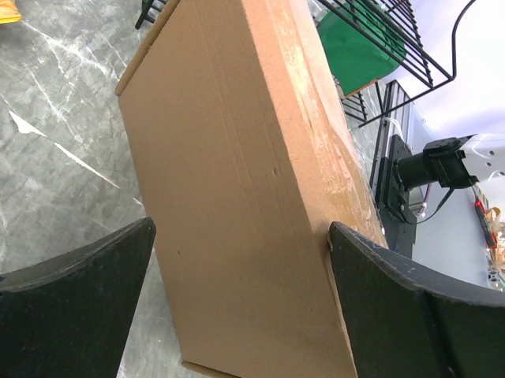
measured fingertip distance to the brown box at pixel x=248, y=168	1.5 inches.
